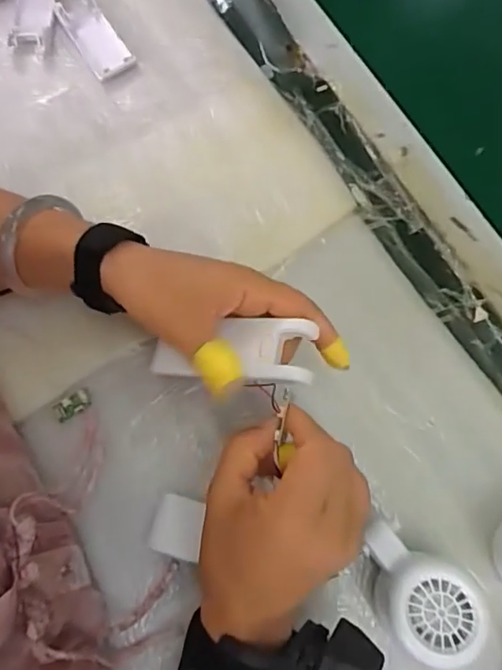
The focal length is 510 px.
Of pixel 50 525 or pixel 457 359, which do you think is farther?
pixel 457 359

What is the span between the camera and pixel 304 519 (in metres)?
0.245

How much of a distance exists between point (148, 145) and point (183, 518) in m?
0.310

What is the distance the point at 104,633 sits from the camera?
31.5 centimetres

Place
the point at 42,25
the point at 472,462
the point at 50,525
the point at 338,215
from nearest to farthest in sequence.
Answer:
the point at 50,525 < the point at 472,462 < the point at 338,215 < the point at 42,25

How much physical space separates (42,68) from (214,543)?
45.0cm

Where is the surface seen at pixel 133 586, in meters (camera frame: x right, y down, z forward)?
(-0.081, 0.173, 0.345)

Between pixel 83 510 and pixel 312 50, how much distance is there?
447 millimetres

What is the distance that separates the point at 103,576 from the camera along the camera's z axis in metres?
0.344

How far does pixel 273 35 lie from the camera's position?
0.480m

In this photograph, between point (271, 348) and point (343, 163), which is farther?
point (343, 163)

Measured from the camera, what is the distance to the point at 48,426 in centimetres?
37.5

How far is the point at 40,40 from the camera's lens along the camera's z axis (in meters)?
0.467

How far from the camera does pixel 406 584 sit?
1.026 feet

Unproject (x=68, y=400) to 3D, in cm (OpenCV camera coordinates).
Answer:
(-14.0, 5.0, 38.0)

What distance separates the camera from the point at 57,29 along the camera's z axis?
0.474 meters

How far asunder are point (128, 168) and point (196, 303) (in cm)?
21.8

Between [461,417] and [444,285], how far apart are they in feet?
0.349

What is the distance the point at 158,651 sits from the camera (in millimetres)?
341

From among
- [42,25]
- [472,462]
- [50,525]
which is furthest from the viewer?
[42,25]

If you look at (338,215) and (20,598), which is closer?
(20,598)

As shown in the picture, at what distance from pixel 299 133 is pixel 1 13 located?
32.2 centimetres

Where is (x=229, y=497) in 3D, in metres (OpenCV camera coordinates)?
(-0.012, 0.087, 0.271)
